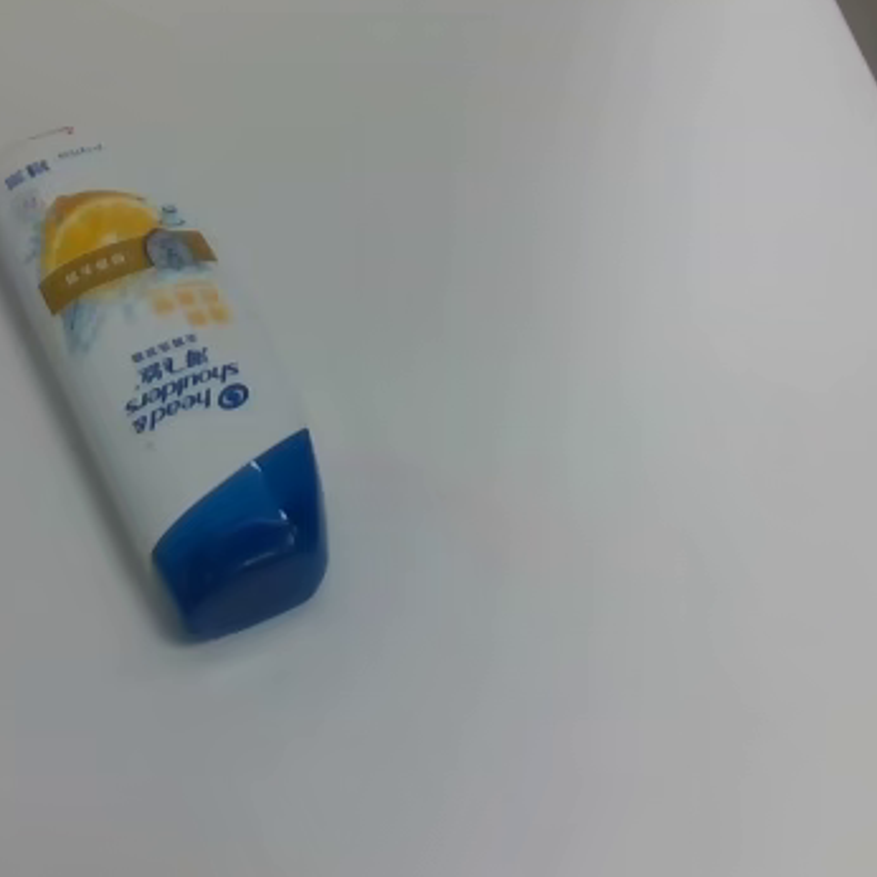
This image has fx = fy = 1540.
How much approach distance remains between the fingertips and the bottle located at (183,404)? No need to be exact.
28 centimeters

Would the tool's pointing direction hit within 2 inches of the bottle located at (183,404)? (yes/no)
No

